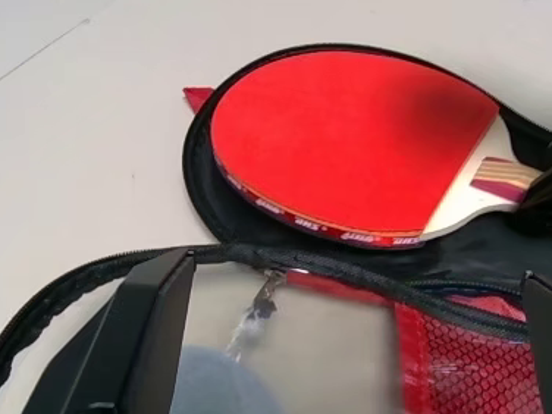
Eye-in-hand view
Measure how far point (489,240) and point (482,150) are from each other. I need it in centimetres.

~4.9 centimetres

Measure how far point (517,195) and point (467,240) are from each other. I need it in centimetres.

~3.2 centimetres

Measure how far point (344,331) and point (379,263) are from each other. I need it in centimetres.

~3.9 centimetres

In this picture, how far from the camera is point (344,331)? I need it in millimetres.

~263 millimetres

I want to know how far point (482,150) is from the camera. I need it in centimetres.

~30.3 centimetres

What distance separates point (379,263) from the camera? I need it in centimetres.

~28.1 centimetres

